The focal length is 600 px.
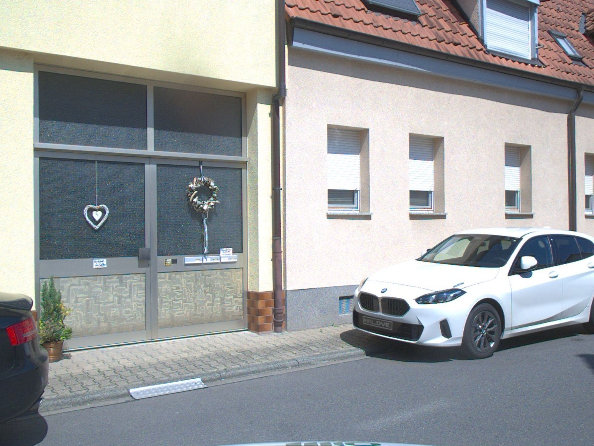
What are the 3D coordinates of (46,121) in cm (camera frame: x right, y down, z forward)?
(-295, -114, 708)

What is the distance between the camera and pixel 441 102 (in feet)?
34.0

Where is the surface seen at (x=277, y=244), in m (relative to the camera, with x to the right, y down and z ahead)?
(-0.28, 0.29, 8.49)

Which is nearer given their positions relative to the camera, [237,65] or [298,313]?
[237,65]

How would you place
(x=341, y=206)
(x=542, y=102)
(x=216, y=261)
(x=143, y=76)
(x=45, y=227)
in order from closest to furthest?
(x=45, y=227), (x=143, y=76), (x=216, y=261), (x=341, y=206), (x=542, y=102)

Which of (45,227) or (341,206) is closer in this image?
(45,227)

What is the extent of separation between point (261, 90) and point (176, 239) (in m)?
2.32

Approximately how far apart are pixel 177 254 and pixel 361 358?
2.73 m

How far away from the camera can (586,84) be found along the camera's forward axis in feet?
40.2

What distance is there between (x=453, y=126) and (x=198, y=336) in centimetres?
566

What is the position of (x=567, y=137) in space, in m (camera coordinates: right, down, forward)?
(5.65, -1.70, 12.47)

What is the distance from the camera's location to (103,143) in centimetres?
743

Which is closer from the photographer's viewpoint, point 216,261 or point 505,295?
point 505,295

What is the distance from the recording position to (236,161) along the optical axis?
333 inches

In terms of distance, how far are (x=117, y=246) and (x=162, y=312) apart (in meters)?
1.03

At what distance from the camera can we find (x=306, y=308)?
28.6ft

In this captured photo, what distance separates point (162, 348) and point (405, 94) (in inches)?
214

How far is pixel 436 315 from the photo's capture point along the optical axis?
6816mm

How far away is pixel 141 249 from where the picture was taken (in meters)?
7.68

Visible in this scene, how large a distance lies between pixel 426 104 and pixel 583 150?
4846 mm

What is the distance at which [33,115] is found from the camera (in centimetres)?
680

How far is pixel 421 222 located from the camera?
10.1 metres

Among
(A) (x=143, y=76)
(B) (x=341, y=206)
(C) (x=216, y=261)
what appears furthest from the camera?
(B) (x=341, y=206)
